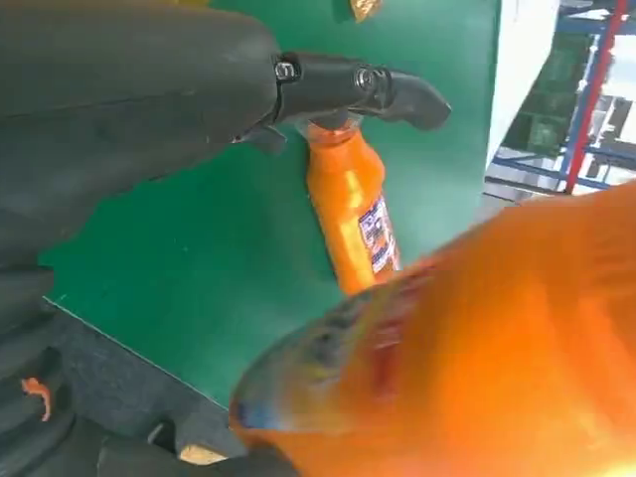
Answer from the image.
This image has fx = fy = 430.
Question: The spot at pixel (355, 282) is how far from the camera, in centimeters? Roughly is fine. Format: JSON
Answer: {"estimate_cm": 50}

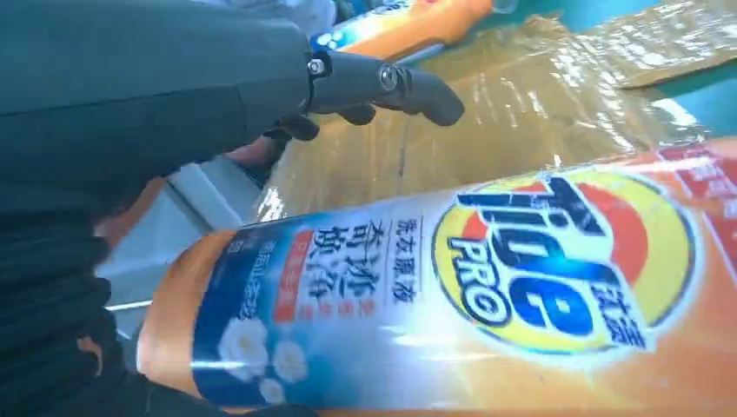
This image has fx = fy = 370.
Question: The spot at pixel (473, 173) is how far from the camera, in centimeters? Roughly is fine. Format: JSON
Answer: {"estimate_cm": 24}

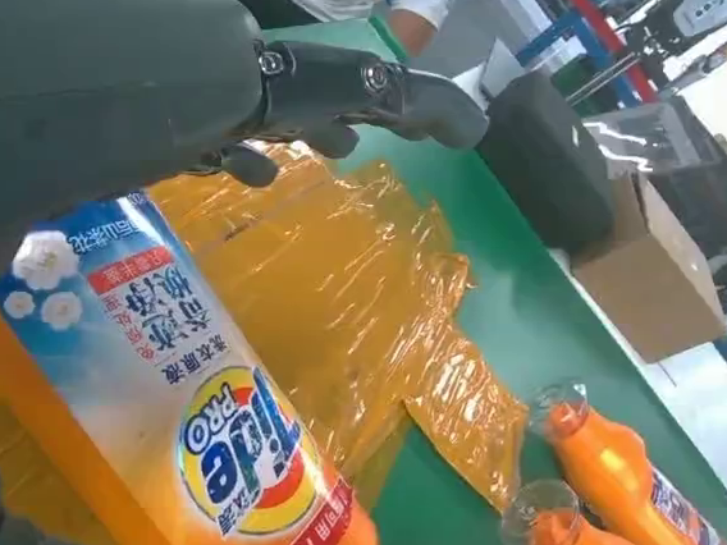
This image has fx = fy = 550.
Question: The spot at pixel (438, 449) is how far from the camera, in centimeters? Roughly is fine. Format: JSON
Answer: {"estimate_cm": 38}

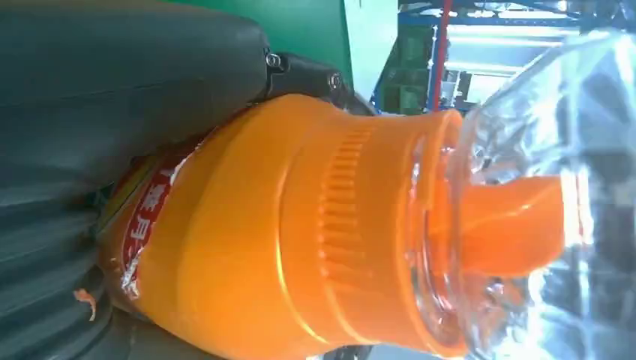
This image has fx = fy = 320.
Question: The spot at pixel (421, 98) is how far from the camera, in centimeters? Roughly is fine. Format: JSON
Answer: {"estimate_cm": 320}

